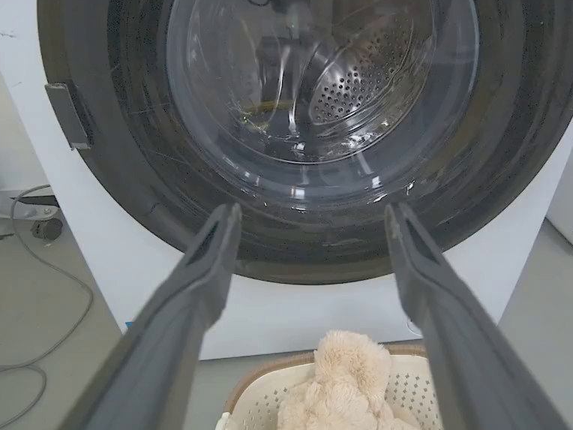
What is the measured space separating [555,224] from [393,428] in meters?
0.700

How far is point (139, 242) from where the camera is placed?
18.50 inches

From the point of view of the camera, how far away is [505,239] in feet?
1.590

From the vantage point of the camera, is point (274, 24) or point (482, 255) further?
point (482, 255)

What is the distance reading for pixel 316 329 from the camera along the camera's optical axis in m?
0.587

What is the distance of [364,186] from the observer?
44.2 cm

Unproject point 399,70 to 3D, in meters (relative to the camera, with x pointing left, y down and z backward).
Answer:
(-0.122, -0.158, -0.382)

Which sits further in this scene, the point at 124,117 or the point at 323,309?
the point at 323,309

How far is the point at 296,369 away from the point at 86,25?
43.2 centimetres

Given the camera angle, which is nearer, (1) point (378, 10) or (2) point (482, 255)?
(1) point (378, 10)

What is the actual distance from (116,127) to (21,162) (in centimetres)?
82.9

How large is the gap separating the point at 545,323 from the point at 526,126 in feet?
1.612

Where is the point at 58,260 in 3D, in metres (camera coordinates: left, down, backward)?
(0.538, 0.106, -0.909)

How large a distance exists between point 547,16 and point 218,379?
0.651m

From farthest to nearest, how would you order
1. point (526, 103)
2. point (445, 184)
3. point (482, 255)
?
point (482, 255)
point (445, 184)
point (526, 103)

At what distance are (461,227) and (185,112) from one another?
0.333 meters

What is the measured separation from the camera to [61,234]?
981 millimetres

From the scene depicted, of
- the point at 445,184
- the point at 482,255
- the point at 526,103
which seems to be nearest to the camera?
the point at 526,103

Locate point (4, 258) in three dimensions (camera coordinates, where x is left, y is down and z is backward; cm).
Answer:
(67.9, 10.4, -93.1)

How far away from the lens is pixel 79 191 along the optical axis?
42.5 centimetres

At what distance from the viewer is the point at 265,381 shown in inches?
18.55

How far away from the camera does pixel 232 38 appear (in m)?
0.357

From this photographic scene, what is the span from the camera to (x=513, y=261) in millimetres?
511
